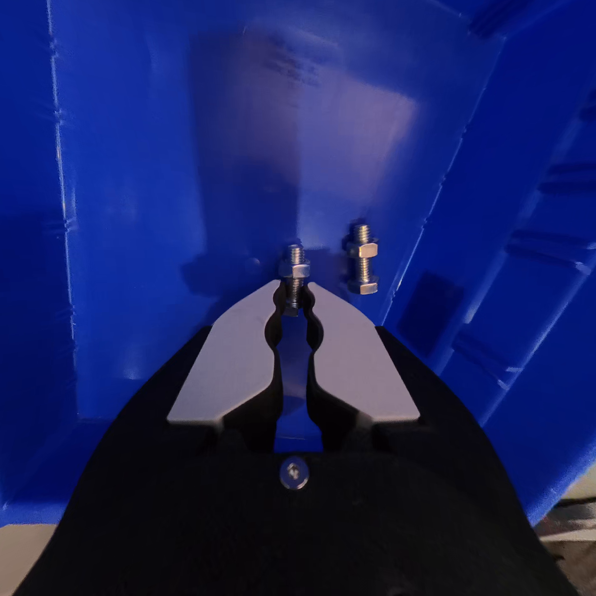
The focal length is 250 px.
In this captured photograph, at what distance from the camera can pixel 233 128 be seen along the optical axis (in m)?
0.116

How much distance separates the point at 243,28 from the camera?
103 mm

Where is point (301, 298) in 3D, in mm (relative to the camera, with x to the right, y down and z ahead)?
(2, 0, 140)

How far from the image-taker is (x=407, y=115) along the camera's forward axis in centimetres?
12.2

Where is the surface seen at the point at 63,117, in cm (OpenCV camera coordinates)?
(-10.0, -7.7, 10.6)

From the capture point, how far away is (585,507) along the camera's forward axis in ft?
1.202

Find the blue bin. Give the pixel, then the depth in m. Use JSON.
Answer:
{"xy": [161, 161], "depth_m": 0.118}

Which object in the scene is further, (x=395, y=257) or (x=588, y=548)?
(x=588, y=548)

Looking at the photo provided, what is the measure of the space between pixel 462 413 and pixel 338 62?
14.5cm

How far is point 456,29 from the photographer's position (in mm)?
112

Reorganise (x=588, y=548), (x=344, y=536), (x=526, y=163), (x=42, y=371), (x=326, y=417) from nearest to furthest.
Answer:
(x=344, y=536) < (x=326, y=417) < (x=526, y=163) < (x=42, y=371) < (x=588, y=548)

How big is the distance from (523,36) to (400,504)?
0.179 metres

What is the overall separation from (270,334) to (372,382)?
1.66 inches

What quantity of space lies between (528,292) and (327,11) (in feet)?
0.454

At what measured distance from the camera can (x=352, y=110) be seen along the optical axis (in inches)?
4.69

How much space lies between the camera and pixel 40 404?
13.2 centimetres

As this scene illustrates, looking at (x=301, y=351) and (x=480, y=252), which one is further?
(x=301, y=351)

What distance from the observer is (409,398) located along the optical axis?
0.069 m
